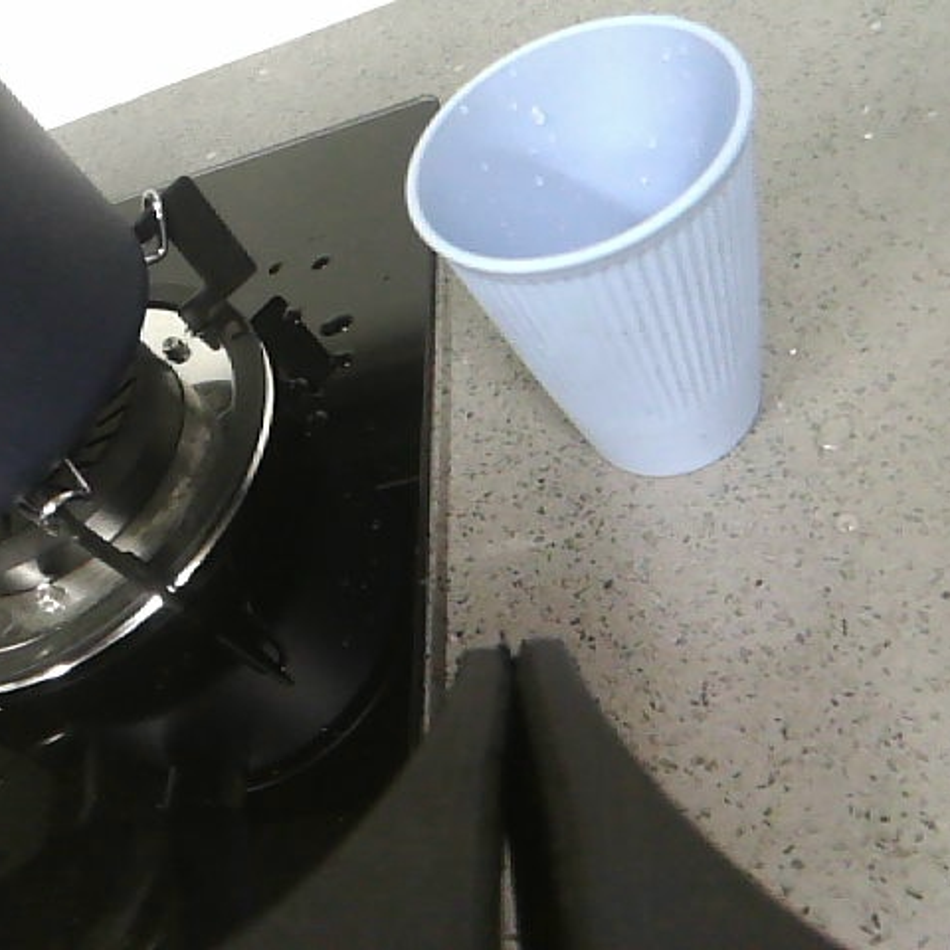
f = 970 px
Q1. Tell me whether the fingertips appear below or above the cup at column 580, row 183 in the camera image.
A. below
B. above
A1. A

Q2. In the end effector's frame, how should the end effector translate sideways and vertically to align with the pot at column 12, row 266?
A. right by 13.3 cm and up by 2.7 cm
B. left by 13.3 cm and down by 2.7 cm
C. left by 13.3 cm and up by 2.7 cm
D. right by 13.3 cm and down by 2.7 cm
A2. C

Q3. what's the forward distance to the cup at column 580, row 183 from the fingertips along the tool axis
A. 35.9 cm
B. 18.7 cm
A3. B

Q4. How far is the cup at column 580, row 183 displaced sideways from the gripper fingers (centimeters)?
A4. Right by 1.8 cm.

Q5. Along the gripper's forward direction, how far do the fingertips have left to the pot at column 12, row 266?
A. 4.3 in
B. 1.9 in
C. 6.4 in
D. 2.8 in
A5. C

